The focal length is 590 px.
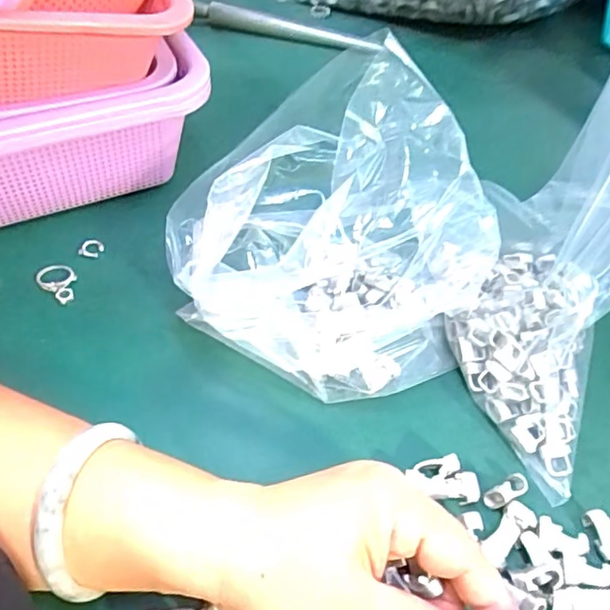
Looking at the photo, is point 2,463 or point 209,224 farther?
point 209,224

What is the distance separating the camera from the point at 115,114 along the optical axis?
1.140 feet

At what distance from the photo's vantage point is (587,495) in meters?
0.302

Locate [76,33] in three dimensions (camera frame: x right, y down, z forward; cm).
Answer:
(-12.0, -14.3, 31.0)

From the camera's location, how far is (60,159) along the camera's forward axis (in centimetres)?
35.3

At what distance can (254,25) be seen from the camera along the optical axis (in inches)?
23.87

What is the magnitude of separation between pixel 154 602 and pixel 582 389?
25.2 centimetres

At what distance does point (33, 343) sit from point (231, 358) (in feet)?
0.377

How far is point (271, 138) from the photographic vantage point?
1.152 feet

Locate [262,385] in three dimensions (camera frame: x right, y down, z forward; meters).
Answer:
(-0.024, 0.046, 0.332)

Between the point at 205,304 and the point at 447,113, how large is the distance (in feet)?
0.564

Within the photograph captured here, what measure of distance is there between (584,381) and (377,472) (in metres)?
0.176

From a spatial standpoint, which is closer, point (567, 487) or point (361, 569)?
point (361, 569)

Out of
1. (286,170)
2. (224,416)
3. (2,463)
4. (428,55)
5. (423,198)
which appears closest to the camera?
(2,463)

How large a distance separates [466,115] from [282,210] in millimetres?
275

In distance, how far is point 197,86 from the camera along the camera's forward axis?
36.7cm

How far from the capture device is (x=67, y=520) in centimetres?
21.7

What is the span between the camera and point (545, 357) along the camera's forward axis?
1.109 ft

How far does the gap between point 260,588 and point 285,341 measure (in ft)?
0.453

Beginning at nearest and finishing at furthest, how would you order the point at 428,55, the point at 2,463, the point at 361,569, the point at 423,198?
the point at 361,569, the point at 2,463, the point at 423,198, the point at 428,55

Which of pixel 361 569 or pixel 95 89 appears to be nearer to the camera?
pixel 361 569

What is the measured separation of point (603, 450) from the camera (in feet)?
1.049

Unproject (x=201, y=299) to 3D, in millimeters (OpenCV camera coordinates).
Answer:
(-54, -3, 310)
